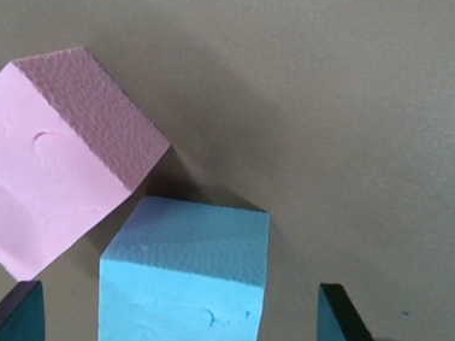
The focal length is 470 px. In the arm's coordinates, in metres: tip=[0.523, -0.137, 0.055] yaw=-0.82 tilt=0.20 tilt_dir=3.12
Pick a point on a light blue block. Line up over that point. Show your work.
Light blue block: at (183, 269)
Where the gripper would land: (182, 304)
Offset right in the picture ≈ 0.000 m
Offset up in the picture ≈ 0.012 m
Picture right, in the arm's axes = (cos(yaw), sin(yaw)) = (cos(-0.82), sin(-0.82)) = (0.682, -0.731)
Picture up, in the arm's axes = (-sin(yaw), cos(yaw)) = (0.731, 0.682)
Move = offset right · picture right + offset up · picture up = 0.000 · (0.682, -0.731) + 0.012 · (0.731, 0.682) = (0.009, 0.008) m
Target = tip + move = (0.523, -0.137) + (0.009, 0.008) = (0.532, -0.129) m
Distance to move = √(0.009² + 0.008²) = 0.012 m
Lined up to begin with (within 0.02 m)? 0.012 < 0.02, so yes
